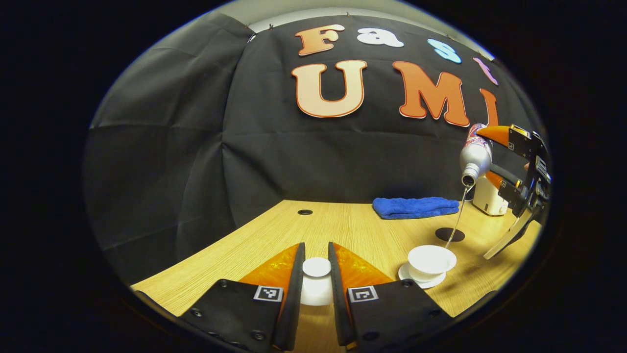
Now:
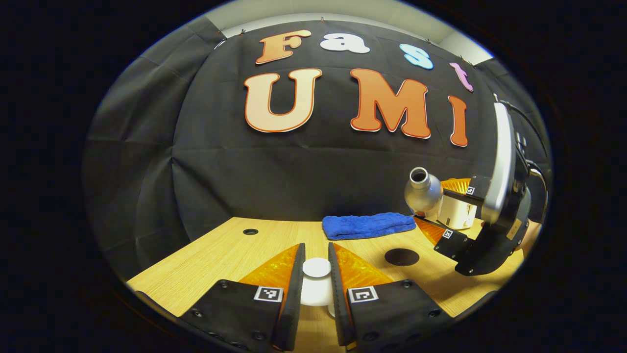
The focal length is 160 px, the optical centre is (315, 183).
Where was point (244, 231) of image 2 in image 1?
[298, 212]
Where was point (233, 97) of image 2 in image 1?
[281, 85]
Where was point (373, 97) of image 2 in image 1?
[416, 87]
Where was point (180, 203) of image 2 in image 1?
[229, 187]
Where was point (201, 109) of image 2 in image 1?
[249, 97]
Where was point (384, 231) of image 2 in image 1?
[432, 212]
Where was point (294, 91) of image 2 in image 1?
[344, 81]
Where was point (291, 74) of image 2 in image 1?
[337, 65]
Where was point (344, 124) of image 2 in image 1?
[393, 111]
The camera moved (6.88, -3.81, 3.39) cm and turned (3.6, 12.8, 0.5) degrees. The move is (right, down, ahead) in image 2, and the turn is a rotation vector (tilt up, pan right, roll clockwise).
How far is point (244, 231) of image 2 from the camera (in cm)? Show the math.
In image 1: (298, 212)
Lens distortion: too large to triangulate
Estimated depth ~ 50.8 cm
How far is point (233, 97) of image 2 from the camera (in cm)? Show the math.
In image 1: (281, 85)
Lens distortion: too large to triangulate
Estimated depth ~ 51.4 cm
